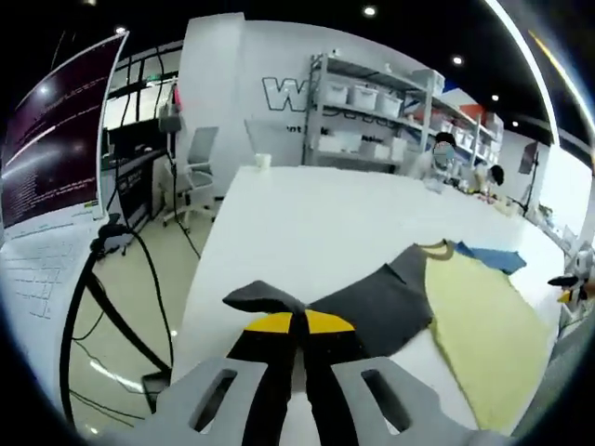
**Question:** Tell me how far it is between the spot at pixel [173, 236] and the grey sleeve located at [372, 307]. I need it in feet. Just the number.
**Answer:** 6.1

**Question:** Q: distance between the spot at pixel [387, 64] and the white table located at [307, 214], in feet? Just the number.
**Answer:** 7.9

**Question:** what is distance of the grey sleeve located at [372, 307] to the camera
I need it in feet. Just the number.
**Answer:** 0.8

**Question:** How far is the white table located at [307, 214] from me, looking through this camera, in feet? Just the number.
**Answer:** 1.6

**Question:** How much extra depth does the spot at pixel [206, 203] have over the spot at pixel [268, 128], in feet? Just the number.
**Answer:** 3.7

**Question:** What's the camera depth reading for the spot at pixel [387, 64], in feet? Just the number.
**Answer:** 5.3

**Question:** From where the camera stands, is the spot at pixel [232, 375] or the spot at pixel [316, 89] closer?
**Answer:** spot at pixel [232, 375]

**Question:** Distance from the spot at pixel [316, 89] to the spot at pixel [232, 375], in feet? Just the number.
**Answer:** 8.8

